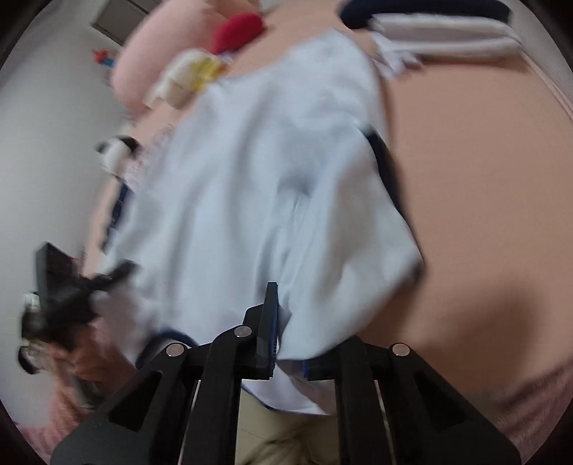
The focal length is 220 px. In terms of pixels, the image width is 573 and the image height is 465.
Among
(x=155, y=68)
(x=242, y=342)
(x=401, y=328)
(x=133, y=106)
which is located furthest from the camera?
(x=133, y=106)

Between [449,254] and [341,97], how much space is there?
0.191 metres

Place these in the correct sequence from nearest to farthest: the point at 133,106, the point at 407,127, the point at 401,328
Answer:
the point at 401,328 → the point at 407,127 → the point at 133,106

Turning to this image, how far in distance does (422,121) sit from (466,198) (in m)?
0.095

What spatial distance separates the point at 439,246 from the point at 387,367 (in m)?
0.118

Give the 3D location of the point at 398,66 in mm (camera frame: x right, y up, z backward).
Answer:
(144, 208, -185)

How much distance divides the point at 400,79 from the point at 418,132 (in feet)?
0.325

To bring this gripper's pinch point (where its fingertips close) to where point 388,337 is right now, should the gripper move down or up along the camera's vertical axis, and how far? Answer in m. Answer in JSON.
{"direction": "down", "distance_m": 0.040}

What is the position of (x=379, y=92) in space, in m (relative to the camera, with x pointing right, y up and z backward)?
(0.107, 0.157, -0.190)

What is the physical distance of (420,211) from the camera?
155 mm

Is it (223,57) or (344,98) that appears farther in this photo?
(223,57)

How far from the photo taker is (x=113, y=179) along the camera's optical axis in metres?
0.817

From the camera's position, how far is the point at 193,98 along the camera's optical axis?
1.772 ft

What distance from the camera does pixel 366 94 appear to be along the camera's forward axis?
19.0 centimetres

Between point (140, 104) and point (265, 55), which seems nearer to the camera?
point (265, 55)

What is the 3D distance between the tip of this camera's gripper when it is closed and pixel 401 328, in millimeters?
93

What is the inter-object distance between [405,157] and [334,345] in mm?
176

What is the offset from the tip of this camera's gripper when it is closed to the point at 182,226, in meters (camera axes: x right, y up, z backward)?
(-0.124, 0.046, -0.127)

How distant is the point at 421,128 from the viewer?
17.1 cm

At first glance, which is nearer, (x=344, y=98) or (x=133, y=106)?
(x=344, y=98)

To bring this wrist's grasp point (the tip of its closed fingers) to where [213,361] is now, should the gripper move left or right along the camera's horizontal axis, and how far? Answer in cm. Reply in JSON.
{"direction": "left", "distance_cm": 2.4}

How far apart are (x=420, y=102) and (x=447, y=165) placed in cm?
9.1

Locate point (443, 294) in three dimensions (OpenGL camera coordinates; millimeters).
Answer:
(118, -44, -125)

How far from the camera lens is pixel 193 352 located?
72mm

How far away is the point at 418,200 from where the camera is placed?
158 millimetres

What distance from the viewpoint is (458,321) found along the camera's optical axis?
0.111m

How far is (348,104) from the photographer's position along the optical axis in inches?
7.77
